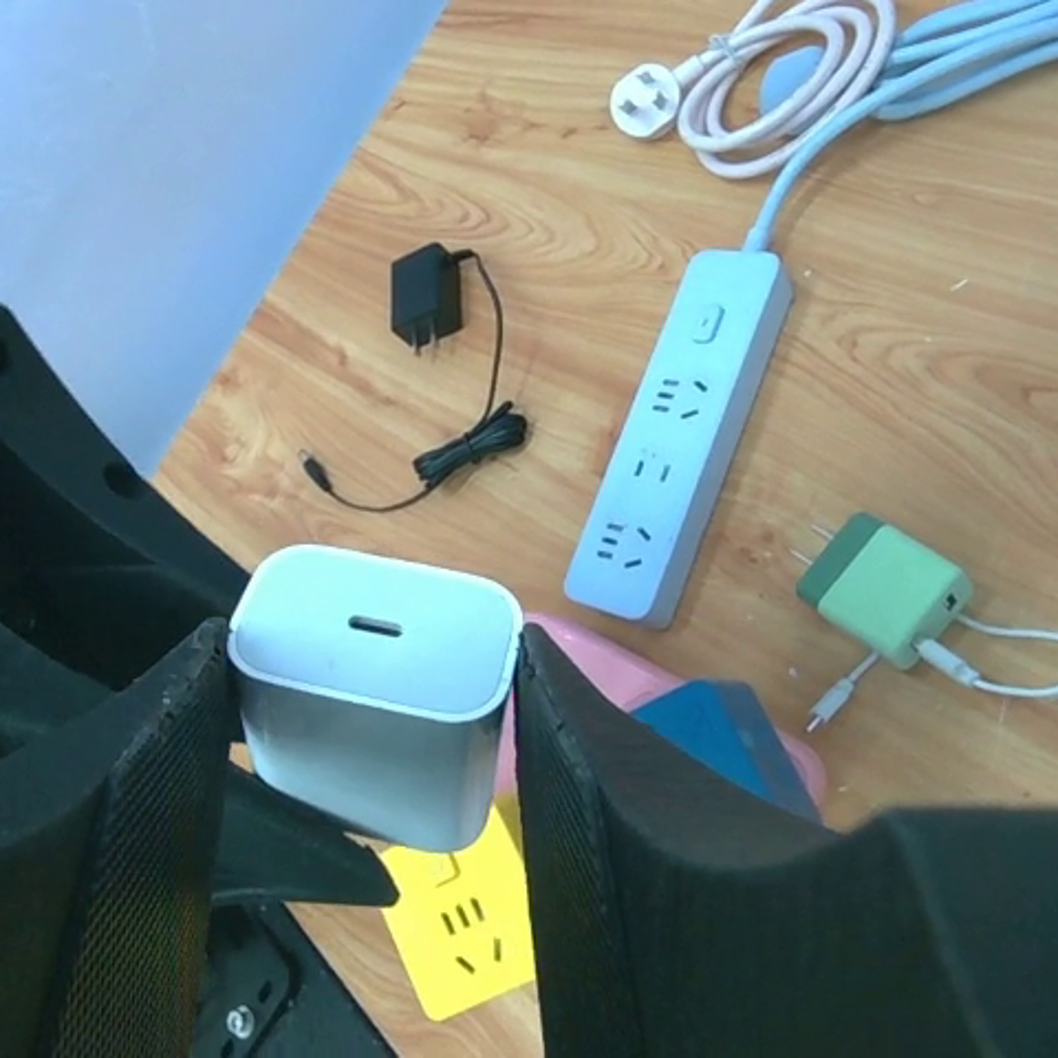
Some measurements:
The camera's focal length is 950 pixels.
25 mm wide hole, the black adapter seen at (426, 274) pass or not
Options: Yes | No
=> No
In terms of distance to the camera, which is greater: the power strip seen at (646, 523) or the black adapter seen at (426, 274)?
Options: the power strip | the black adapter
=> the black adapter
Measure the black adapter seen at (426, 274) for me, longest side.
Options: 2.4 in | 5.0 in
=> 2.4 in
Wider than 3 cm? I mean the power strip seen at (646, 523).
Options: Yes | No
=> Yes
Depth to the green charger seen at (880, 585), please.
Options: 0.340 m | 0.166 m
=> 0.340 m
